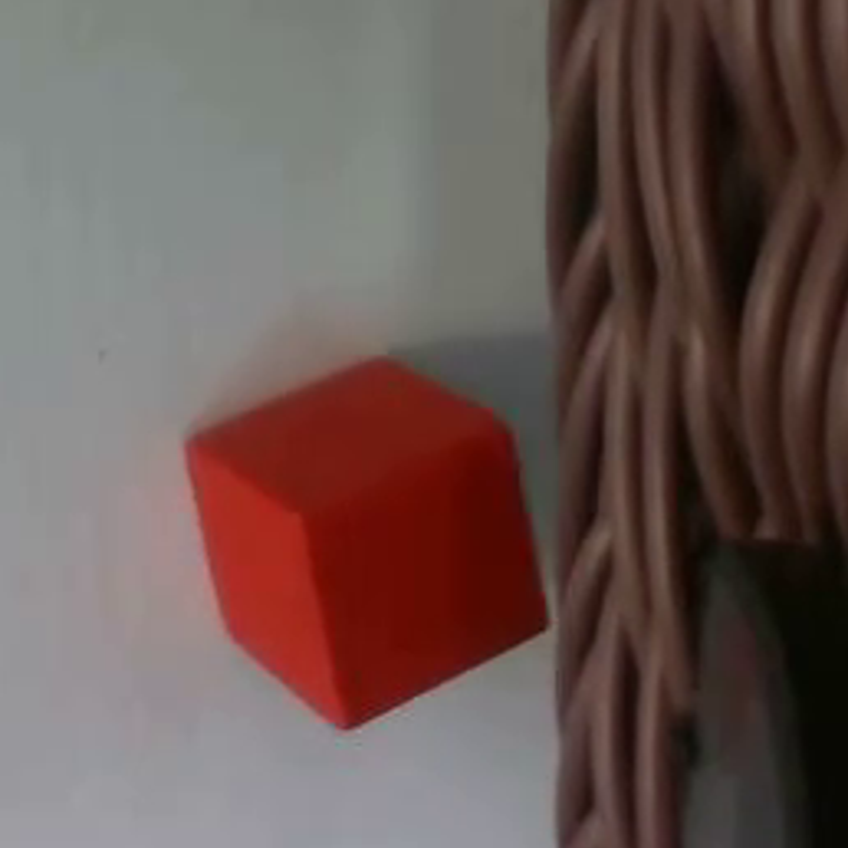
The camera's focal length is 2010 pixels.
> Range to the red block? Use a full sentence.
As far as I can tell, the red block is 22.9 cm from the camera.
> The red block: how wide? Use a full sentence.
The width of the red block is 4.1 cm.
